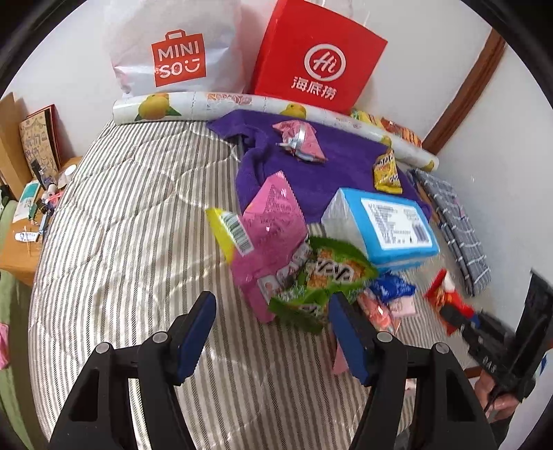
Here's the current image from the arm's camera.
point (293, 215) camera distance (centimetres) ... 18
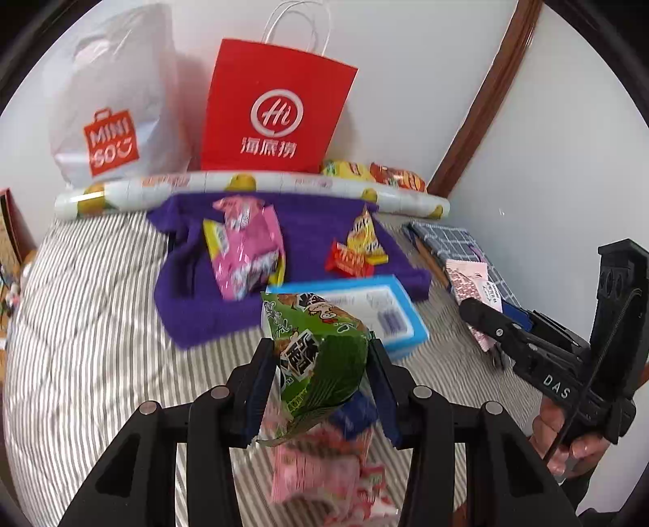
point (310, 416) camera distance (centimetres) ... 10
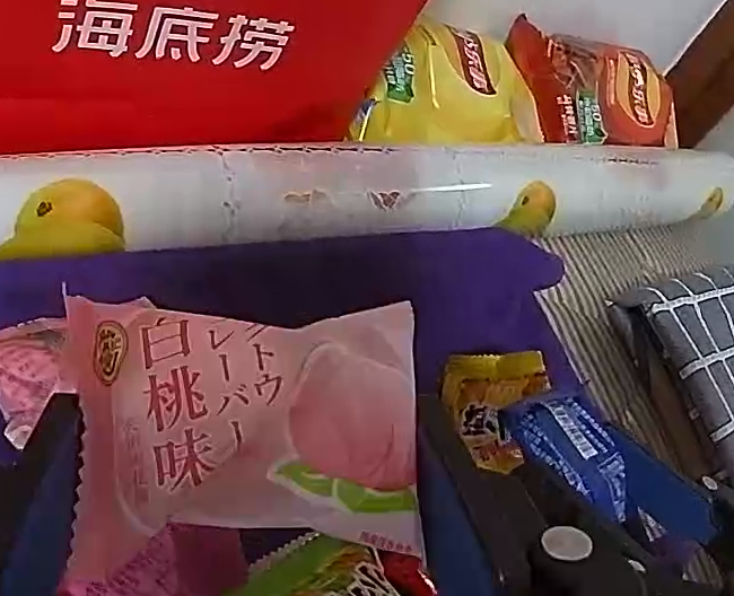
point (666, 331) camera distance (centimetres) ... 40
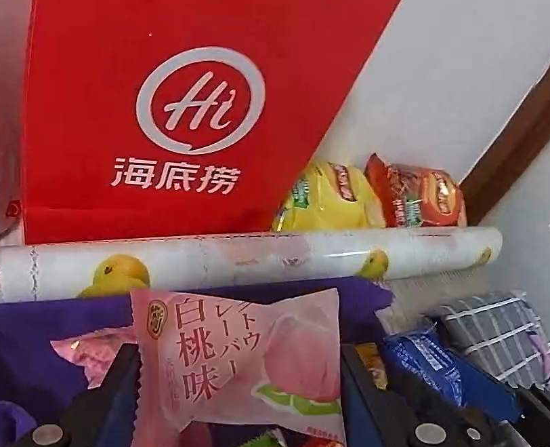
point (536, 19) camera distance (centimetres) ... 46
